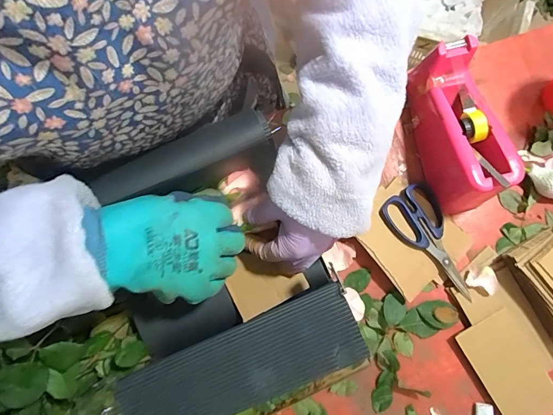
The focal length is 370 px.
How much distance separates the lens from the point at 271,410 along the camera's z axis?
1.538 feet

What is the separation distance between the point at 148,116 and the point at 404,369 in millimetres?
426

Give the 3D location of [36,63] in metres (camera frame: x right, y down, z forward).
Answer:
(-0.126, -0.076, 0.206)

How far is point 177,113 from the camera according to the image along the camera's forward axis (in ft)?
1.099

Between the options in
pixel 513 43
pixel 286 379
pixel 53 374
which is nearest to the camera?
pixel 286 379

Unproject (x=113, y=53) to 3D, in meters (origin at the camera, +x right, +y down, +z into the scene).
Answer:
(-0.095, -0.090, 0.227)

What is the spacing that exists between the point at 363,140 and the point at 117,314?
321 mm

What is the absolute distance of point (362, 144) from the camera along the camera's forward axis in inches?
11.73

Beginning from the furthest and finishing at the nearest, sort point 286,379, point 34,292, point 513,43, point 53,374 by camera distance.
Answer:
point 513,43, point 53,374, point 286,379, point 34,292

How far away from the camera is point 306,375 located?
0.304m

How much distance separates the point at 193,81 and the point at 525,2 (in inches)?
45.47

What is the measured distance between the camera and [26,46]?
0.194 meters

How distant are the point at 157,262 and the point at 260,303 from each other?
138mm

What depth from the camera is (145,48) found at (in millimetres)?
239

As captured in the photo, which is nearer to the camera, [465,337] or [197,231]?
[197,231]

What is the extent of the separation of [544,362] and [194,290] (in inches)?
17.72

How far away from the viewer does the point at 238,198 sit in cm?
39.7

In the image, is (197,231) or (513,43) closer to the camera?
(197,231)

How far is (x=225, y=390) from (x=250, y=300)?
4.23 inches

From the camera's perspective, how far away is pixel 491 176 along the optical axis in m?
0.401

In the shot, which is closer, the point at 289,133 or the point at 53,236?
the point at 53,236

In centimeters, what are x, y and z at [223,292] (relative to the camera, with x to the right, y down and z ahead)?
(-5.8, 9.5, 41.2)

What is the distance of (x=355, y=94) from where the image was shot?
0.287 metres
